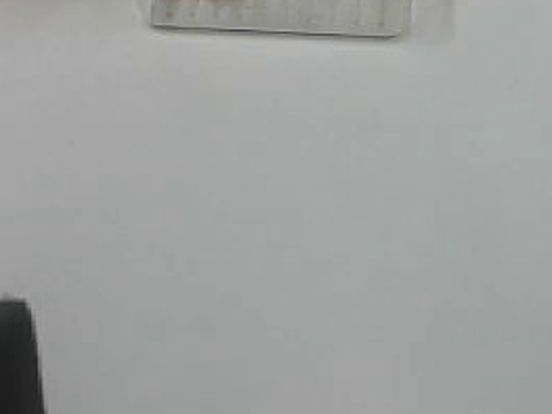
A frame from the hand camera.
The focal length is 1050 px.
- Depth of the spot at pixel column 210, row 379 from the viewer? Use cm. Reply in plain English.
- Looks like 38.1 centimeters.
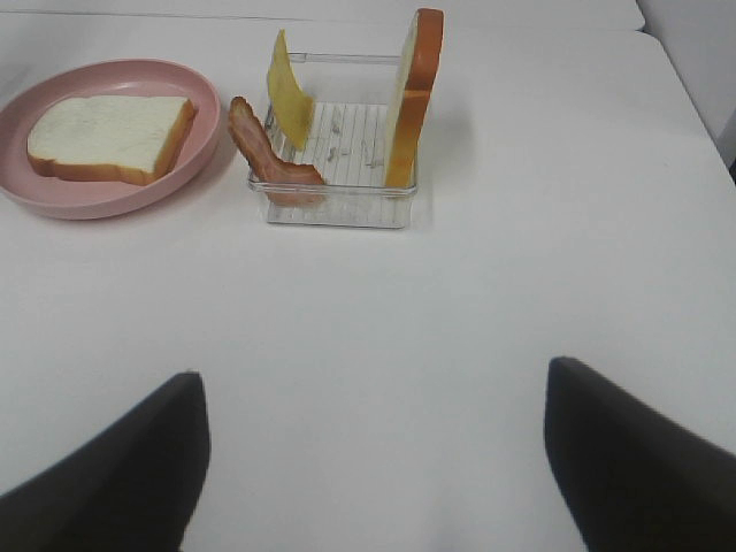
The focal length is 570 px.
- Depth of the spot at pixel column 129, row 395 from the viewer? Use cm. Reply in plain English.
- Looks like 38.0 centimeters.
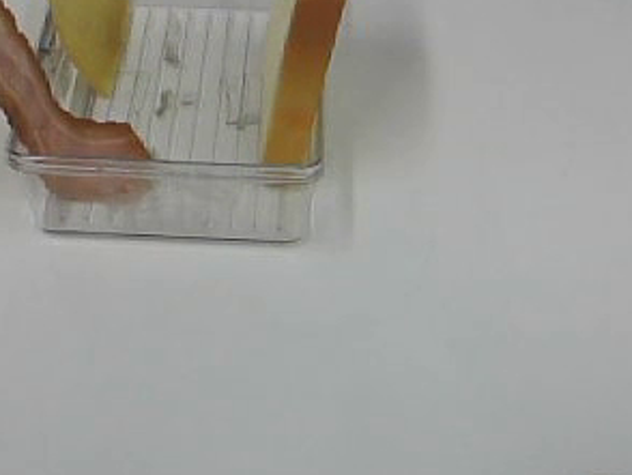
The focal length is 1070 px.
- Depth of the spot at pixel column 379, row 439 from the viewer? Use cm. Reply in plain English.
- Looks like 40.8 centimeters.
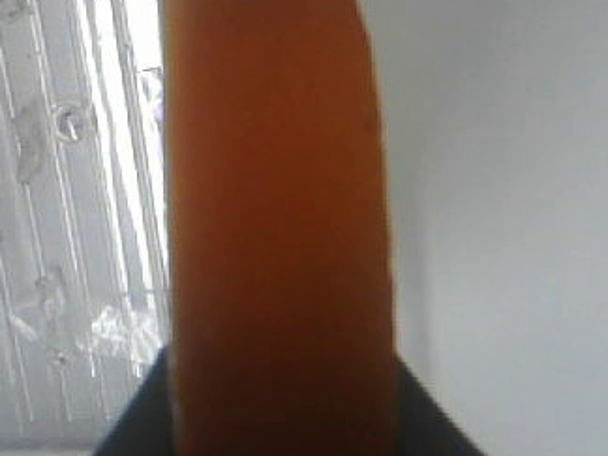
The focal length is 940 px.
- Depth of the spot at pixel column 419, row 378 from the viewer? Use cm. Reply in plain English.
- Looks like 24.3 centimeters.
